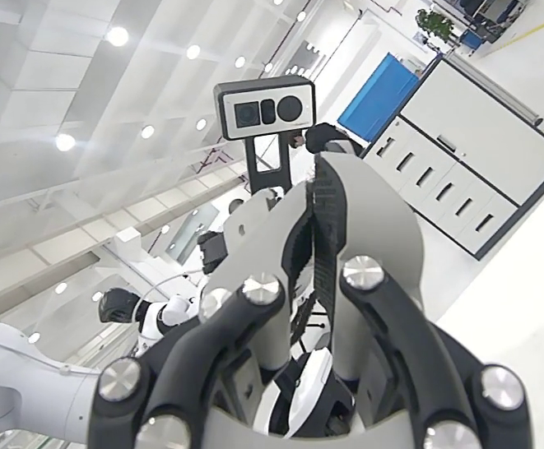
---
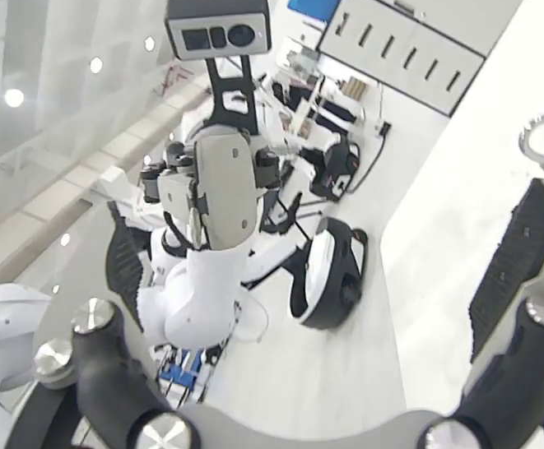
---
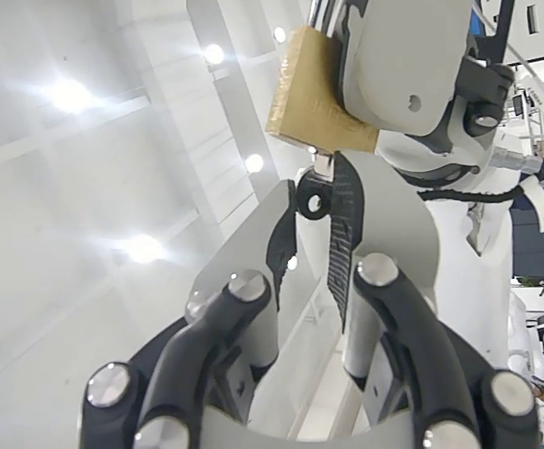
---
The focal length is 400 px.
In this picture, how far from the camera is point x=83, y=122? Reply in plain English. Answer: 3.82 meters from the camera.
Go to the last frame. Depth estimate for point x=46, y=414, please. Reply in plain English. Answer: Somewhere near 3.89 meters.
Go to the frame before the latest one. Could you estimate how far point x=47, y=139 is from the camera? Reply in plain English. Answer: That's 5.00 meters.
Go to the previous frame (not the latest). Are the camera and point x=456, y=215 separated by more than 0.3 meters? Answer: Yep.
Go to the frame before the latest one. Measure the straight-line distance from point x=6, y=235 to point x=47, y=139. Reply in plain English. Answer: I get 1.29 meters.
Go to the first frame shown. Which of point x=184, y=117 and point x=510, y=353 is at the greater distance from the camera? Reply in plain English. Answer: My answer is point x=184, y=117.
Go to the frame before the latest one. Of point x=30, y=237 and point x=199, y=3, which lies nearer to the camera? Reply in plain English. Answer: Point x=199, y=3, by the look of it.
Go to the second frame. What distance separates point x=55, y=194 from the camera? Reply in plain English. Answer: Roughly 5.29 meters.
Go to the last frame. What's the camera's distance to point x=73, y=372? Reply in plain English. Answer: The depth is 4.07 meters.
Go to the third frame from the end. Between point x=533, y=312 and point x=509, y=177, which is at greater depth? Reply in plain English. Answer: My answer is point x=509, y=177.
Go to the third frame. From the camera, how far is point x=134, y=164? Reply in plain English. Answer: Point x=134, y=164 sits about 4.23 meters away.
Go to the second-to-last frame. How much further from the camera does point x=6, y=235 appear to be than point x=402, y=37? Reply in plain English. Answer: It's 2.77 meters deeper.
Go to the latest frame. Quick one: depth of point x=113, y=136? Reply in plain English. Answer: About 4.04 meters from the camera.
